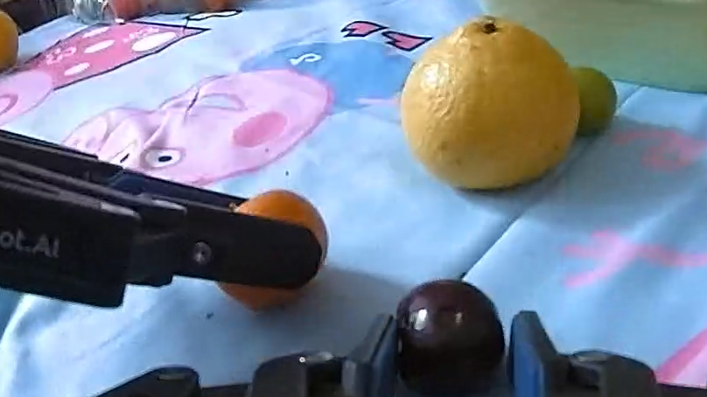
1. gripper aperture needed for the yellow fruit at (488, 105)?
0.062 metres
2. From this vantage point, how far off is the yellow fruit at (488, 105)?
0.213 metres
